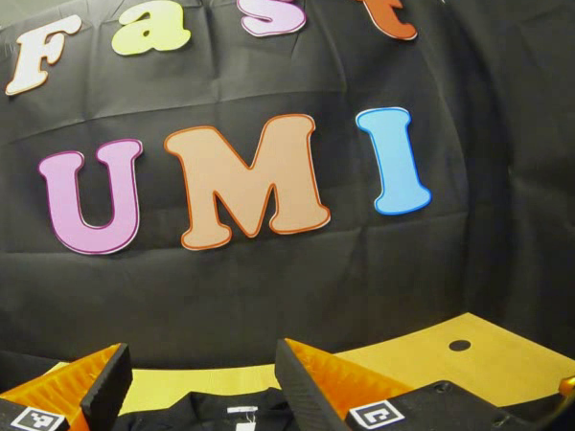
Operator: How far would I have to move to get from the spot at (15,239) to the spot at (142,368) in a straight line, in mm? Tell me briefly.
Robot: Roughly 505 millimeters in a straight line.
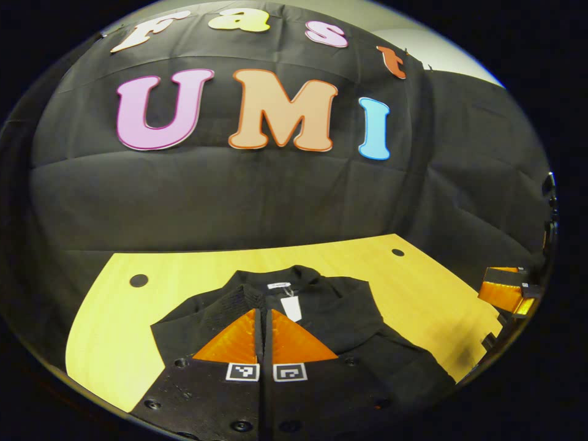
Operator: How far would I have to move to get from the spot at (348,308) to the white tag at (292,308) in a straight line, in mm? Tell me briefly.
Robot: Roughly 111 millimeters in a straight line.
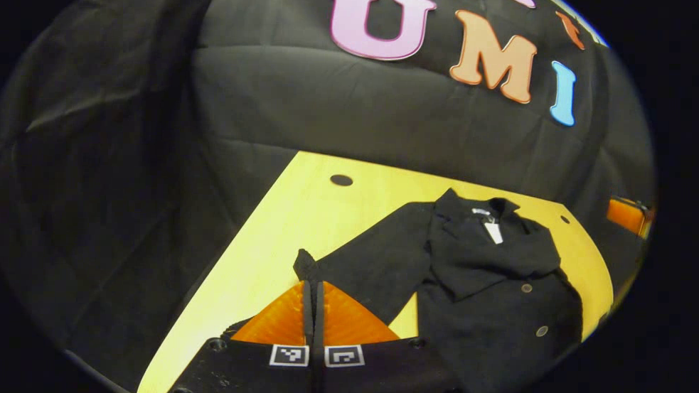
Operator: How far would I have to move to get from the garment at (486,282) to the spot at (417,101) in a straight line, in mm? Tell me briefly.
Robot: Roughly 532 millimeters in a straight line.
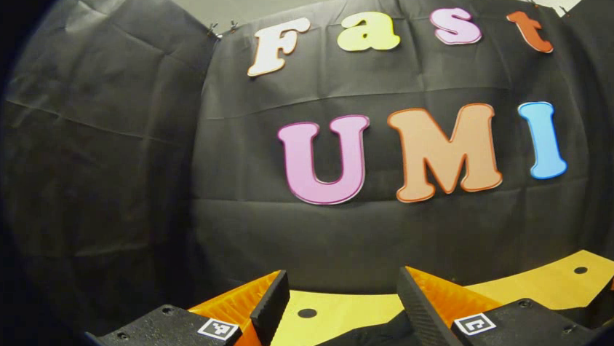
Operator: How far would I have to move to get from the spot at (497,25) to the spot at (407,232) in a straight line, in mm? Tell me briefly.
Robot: Roughly 957 millimeters in a straight line.
